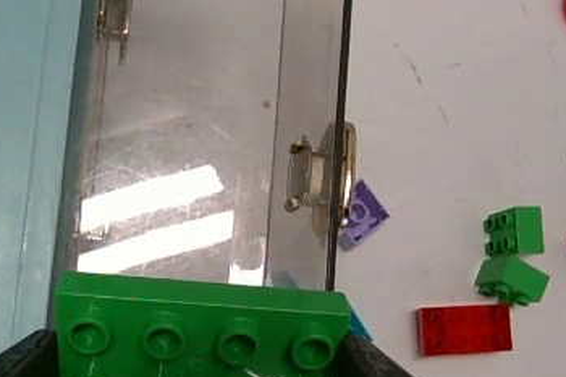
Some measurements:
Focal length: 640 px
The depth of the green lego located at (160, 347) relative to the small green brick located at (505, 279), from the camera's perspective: closer.
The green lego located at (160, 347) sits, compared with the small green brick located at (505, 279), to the left in the photo.
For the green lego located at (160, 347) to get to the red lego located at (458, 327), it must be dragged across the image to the right.
